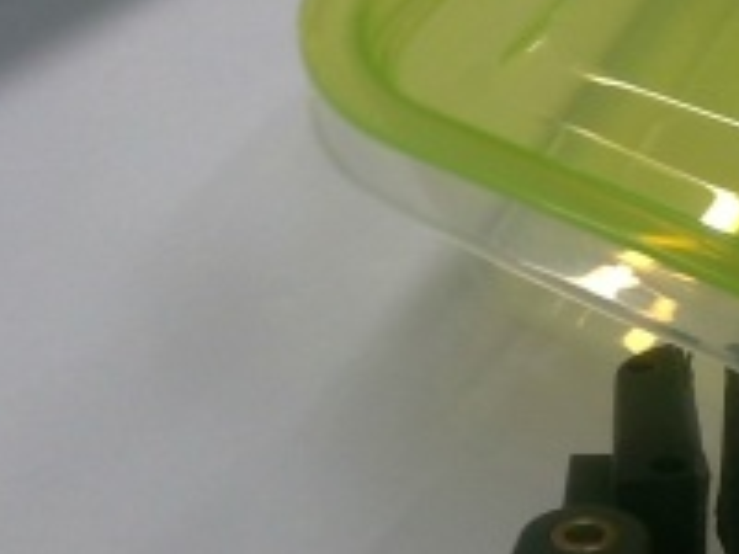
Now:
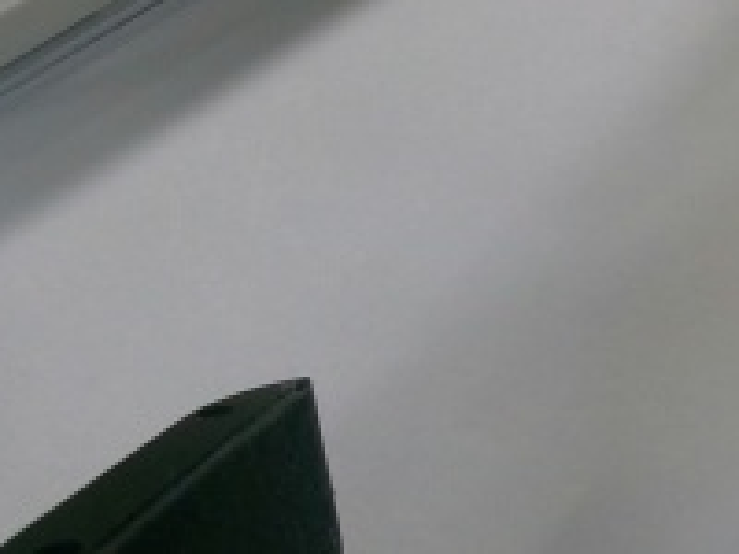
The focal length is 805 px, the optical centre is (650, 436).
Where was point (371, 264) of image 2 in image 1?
[23, 481]
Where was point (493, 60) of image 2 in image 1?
[187, 177]
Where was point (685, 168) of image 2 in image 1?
[443, 325]
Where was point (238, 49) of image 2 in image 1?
out of view
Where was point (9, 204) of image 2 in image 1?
out of view
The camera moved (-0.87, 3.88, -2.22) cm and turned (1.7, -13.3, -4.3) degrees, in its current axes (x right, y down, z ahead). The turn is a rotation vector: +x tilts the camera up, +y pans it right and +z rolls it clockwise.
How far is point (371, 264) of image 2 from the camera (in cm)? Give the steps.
Match in image 1: (23, 481)
Lens distortion: too large to triangulate
Depth ~ 15.9 cm
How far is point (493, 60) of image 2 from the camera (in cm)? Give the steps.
Match in image 1: (187, 177)
Lens distortion: small
Without the rotation = (187, 177) rotated by (-1.7, 13.3, 4.3) degrees = (430, 202)
Disparity in y = 202 - 60 = 142 px
Pixels from centre = 202 - 436 = -234 px
Depth = (focal length * move down - pixels from centre * move ahead) / disparity = (805 * 3.88 - (-234) * (-2.22)) / 142 = (3123.4 - 519.48) / 142 = 2603.92 / 142 = 18.3 cm
